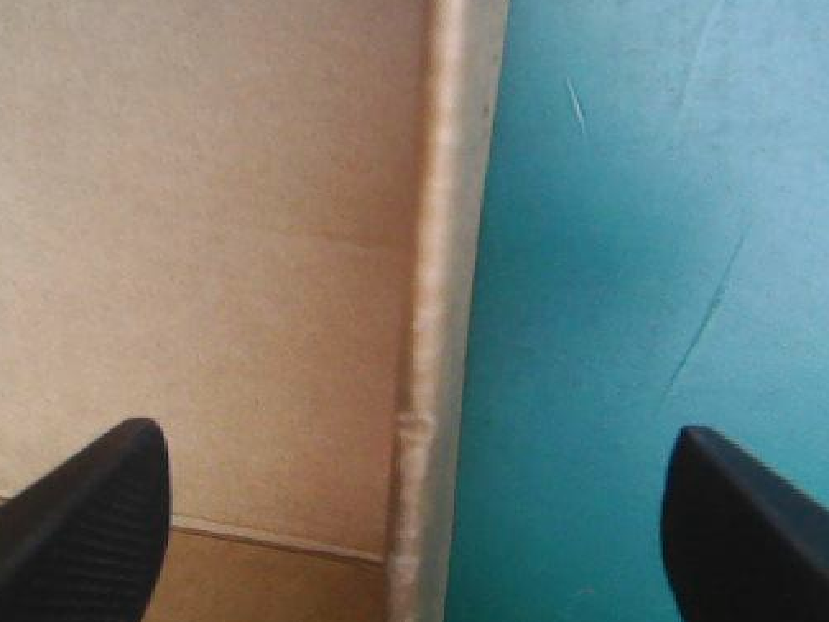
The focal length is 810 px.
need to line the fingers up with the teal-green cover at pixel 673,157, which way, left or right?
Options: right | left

right

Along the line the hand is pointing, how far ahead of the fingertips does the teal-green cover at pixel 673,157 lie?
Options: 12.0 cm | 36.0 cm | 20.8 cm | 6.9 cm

6.9 cm

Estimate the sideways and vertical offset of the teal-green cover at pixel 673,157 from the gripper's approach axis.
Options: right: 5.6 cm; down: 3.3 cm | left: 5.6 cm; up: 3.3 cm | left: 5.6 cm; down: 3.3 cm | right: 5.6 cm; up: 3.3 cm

right: 5.6 cm; up: 3.3 cm

